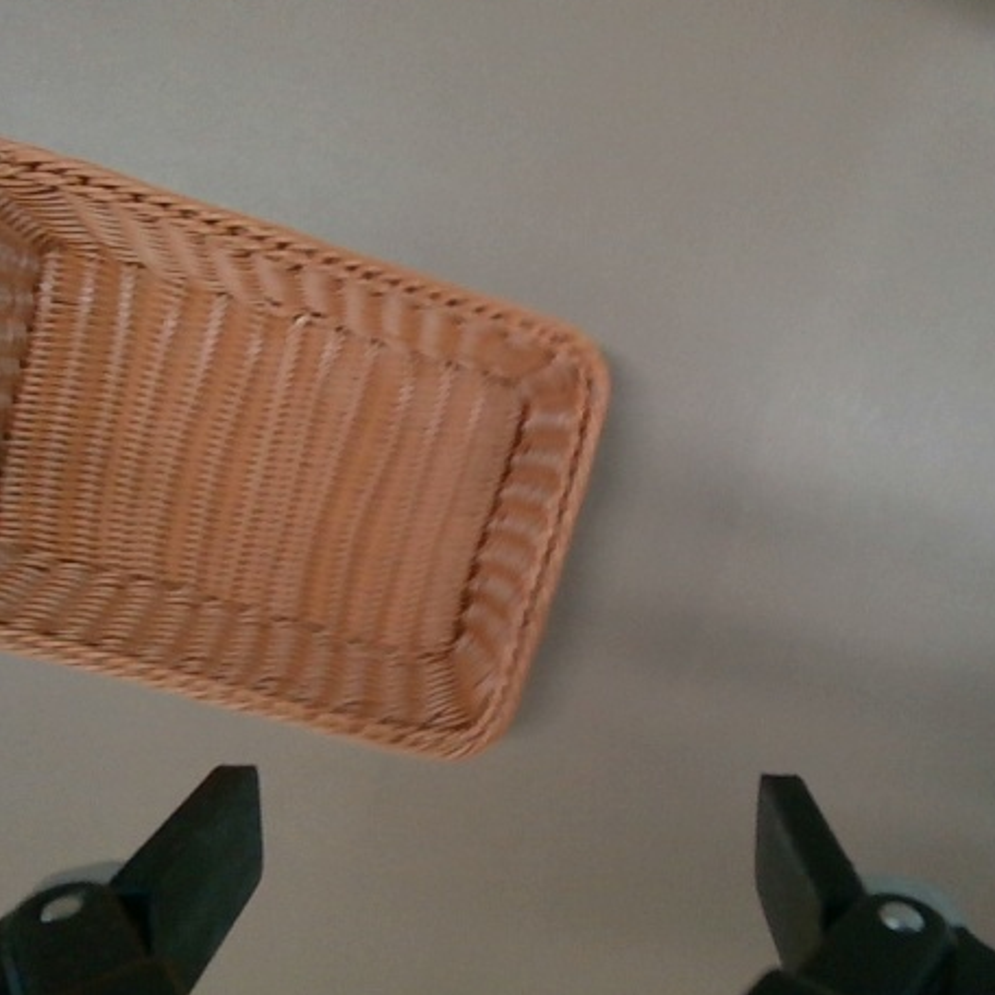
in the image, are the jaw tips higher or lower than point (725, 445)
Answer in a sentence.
The jaw tips are lower in the image.

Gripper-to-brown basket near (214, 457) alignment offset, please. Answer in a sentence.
The alignment correction needed for the brown basket in the gripper's own frame is 18.9cm left and 5.9cm up.

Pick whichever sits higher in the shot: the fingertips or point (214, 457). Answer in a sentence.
Point (214, 457) is higher in the shot.

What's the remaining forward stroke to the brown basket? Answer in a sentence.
In the pointing direction, the distance still to close between the jaws and the brown basket is 32.3cm.

